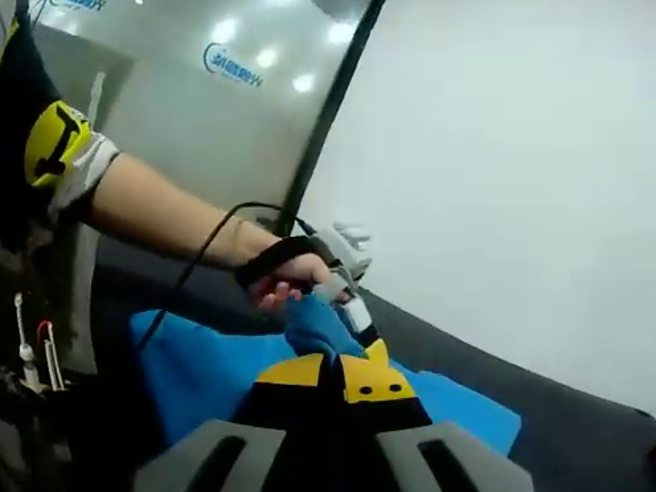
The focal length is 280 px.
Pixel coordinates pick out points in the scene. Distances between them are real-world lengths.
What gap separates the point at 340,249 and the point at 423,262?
1.560ft

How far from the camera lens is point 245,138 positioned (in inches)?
35.40

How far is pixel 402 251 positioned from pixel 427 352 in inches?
13.93

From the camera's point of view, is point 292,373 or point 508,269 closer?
point 292,373

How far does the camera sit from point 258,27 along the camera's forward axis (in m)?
0.739

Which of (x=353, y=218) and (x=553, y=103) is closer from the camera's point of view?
(x=553, y=103)

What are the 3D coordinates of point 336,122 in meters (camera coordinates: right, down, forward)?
(0.033, -0.500, 1.054)

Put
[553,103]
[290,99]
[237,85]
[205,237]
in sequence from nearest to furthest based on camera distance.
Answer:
[205,237]
[553,103]
[237,85]
[290,99]

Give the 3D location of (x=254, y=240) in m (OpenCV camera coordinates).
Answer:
(-0.078, -0.006, 0.288)

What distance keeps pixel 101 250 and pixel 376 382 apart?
1.476ft

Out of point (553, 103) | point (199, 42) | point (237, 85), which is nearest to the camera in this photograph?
point (553, 103)

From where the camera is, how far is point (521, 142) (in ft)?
1.827

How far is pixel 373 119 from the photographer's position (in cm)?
92.1

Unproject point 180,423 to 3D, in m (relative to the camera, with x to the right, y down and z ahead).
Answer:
(-0.100, 0.122, 0.141)

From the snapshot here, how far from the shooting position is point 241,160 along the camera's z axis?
92.2 centimetres

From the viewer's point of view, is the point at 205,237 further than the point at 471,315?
No

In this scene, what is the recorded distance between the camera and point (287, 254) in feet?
0.906

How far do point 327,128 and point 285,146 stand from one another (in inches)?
7.68

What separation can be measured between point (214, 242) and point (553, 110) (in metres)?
0.818

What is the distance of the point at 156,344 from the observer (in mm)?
204

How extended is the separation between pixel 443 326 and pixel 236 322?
1.721 feet

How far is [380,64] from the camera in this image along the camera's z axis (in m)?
0.944

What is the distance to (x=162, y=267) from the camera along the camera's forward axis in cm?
40.0
